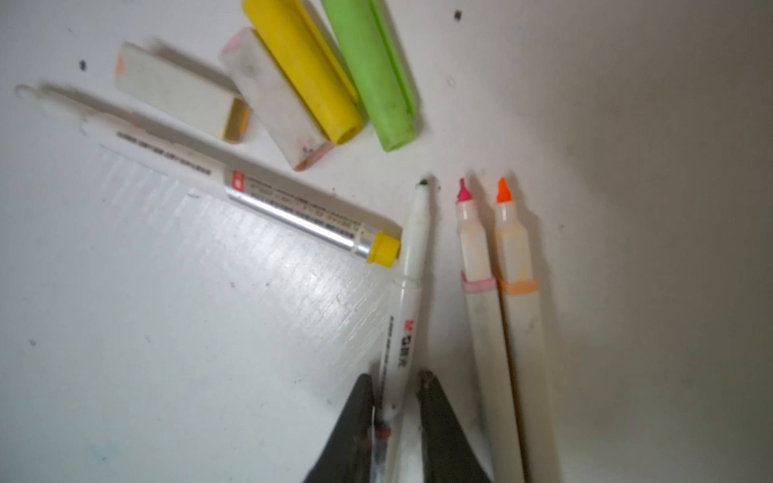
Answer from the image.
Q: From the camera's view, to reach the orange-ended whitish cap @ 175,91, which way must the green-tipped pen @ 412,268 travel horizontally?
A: left
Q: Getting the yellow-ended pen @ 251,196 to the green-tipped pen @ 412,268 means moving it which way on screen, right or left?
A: right
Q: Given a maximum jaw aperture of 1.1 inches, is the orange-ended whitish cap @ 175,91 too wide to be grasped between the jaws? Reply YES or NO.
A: NO
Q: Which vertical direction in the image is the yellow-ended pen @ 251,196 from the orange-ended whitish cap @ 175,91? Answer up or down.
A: down
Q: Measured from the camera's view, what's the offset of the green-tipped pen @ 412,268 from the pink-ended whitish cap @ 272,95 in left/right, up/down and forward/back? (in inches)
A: right by 1.6 inches, down by 1.8 inches, forward by 0.2 inches
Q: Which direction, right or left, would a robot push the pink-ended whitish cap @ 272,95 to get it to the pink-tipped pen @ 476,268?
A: right
